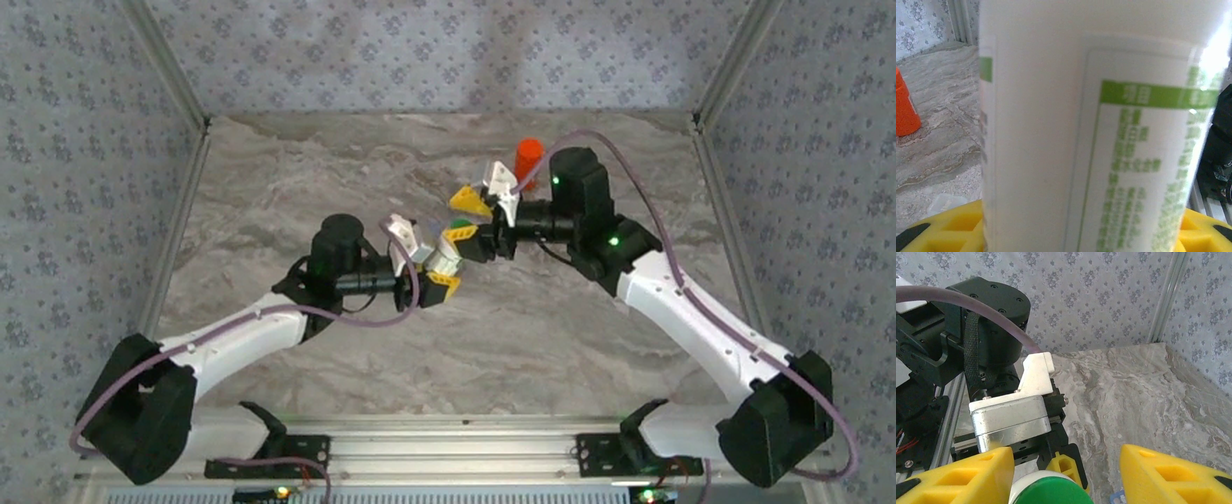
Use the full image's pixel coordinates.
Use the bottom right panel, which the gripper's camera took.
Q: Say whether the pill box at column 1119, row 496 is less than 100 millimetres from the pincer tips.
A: no
